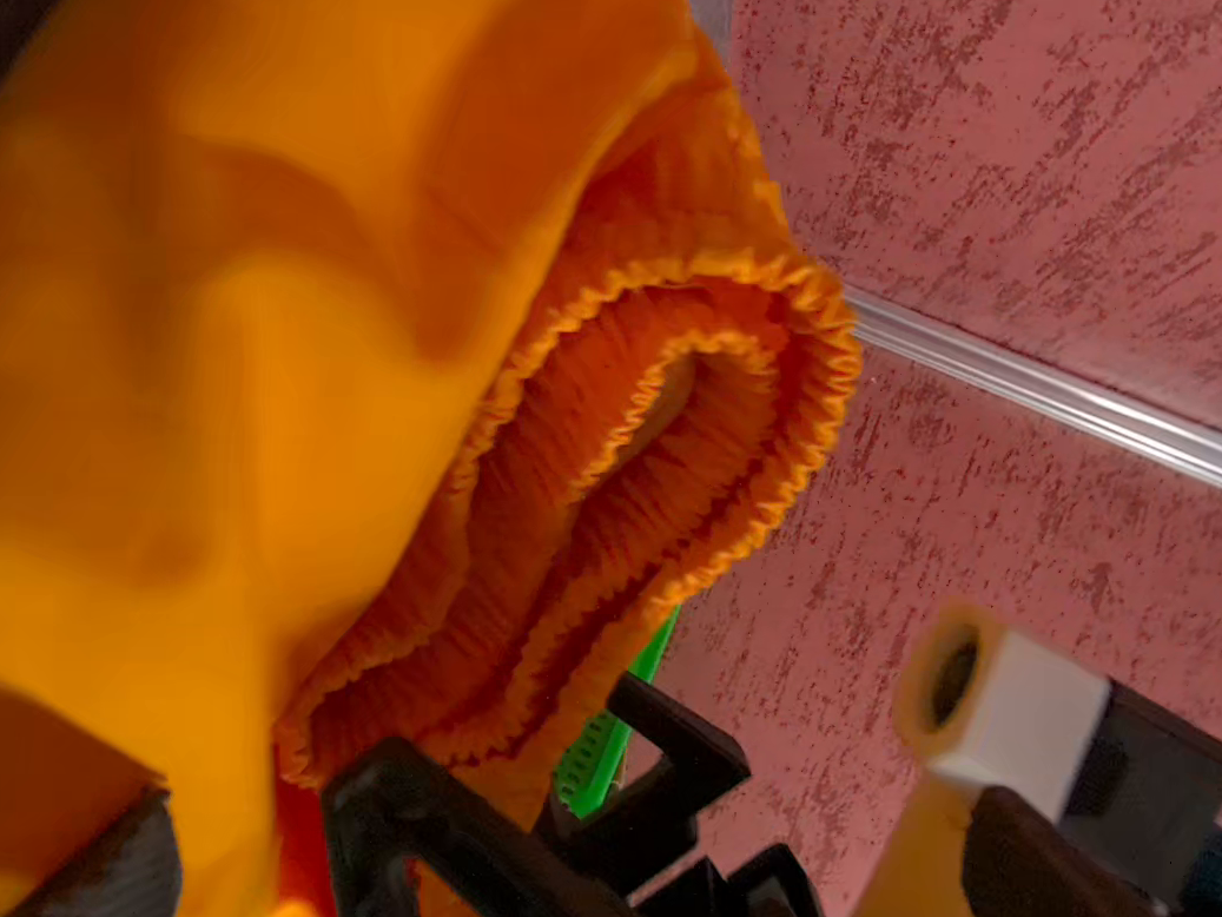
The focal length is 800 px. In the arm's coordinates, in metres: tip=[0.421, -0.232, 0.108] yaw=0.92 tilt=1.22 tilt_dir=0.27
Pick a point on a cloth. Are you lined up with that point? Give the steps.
Cloth: pixel (98, 542)
Spot straight below the gripper: (254, 670)
Error right in the image ~ 0.004 m
Error up in the image ~ 0.024 m
Image right, in the arm's axes = (cos(yaw), sin(yaw)) = (cos(0.92), sin(0.92)) = (0.606, 0.796)
Image up, in the arm's axes = (-sin(yaw), cos(yaw)) = (-0.796, 0.606)
Move = error right * image right + error up * image up = 0.004 * (0.606, 0.796) + 0.024 * (-0.796, 0.606) = (-0.017, 0.018) m
Target = tip + move = (0.421, -0.232) + (-0.017, 0.018) = (0.404, -0.214) m
Length of the move = sqrt((-0.017)**2 + 0.018**2) = 0.025 m
Lined up (within 0.02 m)? 0.025 >= 0.02, so no
